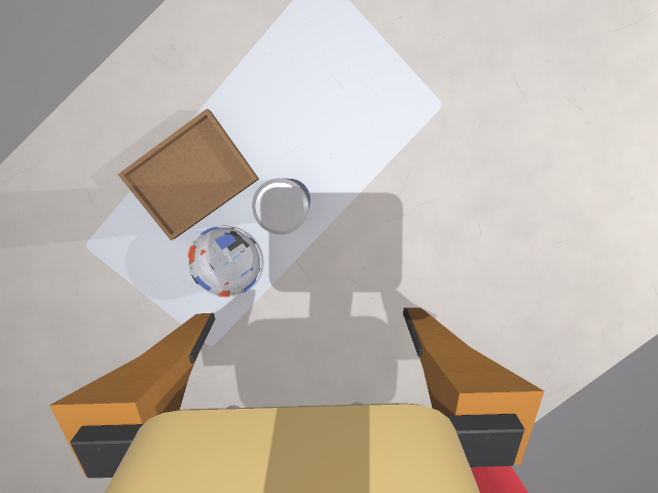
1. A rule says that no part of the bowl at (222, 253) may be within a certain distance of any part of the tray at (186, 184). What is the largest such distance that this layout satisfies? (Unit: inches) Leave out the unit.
0.8
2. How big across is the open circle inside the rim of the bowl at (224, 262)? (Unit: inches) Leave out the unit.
3.5
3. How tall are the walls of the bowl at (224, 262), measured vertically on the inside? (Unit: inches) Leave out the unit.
1.1
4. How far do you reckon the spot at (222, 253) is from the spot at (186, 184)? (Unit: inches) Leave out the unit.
3.9
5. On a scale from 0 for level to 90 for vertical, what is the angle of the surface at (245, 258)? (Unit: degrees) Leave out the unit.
0
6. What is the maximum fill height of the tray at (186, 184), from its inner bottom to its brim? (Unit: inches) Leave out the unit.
0.4
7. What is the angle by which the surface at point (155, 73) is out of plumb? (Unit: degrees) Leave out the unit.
90
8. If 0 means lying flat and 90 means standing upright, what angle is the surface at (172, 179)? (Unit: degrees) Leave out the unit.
0
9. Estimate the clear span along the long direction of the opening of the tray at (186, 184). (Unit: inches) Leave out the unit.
5.0
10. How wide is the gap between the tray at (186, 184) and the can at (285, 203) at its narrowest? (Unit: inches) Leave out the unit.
0.8
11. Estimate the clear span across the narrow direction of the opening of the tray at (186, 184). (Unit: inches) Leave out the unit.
3.6
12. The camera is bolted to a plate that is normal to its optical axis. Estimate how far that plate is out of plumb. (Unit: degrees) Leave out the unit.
79
